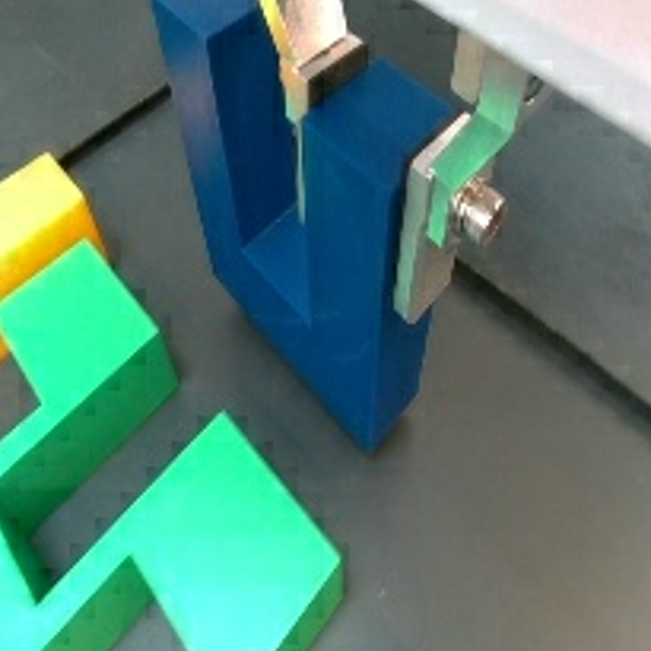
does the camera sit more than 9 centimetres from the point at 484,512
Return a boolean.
True
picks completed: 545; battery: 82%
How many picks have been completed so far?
So far, 545 picks have been completed.
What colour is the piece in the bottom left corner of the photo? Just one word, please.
Green
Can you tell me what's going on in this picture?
A gripper with metal fingers is holding one arm of a dark blue U-shaped block above a dark grey surface, with green and yellow pieces off to the left.
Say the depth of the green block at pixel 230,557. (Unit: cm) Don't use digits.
Fifteen centimetres
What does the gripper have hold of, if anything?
A blue U-shaped block
